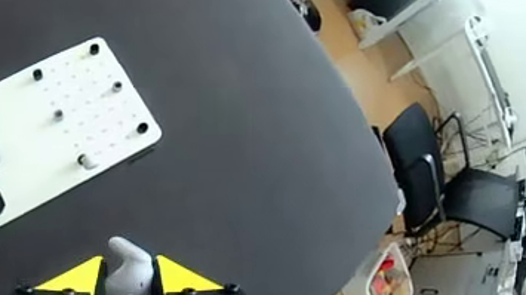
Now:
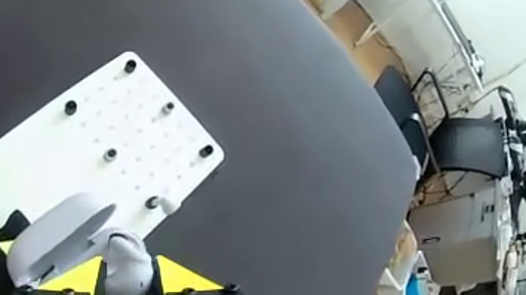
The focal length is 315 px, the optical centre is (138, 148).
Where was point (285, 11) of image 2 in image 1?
[274, 20]
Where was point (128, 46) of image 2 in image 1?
[99, 32]
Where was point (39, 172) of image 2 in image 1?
[2, 120]
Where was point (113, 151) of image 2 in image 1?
[60, 113]
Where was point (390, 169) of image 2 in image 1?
[358, 192]
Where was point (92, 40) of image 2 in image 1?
[72, 25]
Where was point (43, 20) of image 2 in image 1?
[38, 4]
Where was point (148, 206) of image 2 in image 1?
[79, 162]
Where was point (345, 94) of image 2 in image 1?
[323, 108]
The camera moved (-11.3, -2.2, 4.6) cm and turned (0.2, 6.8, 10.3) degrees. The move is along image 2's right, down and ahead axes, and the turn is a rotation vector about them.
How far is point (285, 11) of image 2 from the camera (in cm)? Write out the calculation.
Same point in image 1: (274, 20)
Lens distortion: too large to triangulate
Depth ~ 45.0 cm
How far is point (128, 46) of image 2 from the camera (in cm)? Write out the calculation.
Same point in image 1: (99, 32)
Lens distortion: too large to triangulate
Depth ~ 34.9 cm
